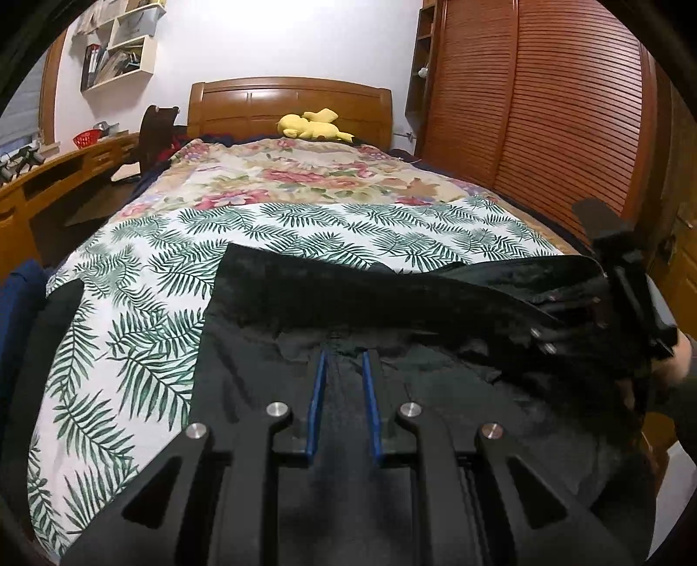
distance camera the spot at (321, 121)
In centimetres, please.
Estimated at 152.5 cm.

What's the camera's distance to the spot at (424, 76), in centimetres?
About 136.6 cm.

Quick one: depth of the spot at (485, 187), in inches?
44.8 in from the camera.

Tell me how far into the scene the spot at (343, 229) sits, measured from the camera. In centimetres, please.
53.6 cm.

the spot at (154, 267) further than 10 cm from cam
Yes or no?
yes

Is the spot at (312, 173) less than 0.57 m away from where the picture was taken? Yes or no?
no

